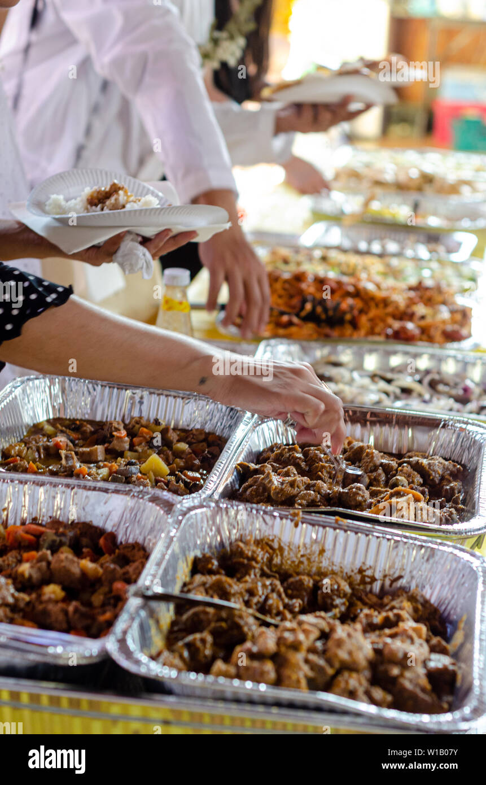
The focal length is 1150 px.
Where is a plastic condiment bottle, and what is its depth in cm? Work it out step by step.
Pixel: (175, 301)
Opposite edges: (175, 267), (175, 332)
Size in the image = 332 - 267 = 65 px
Real size: about 12.5 cm
Distance from the camera = focal length * real size / size in the image = 1150 * 12.5 / 65 = 221.2 cm
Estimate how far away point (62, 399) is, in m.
2.03
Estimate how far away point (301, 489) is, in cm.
172.3
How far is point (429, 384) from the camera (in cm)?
229.1
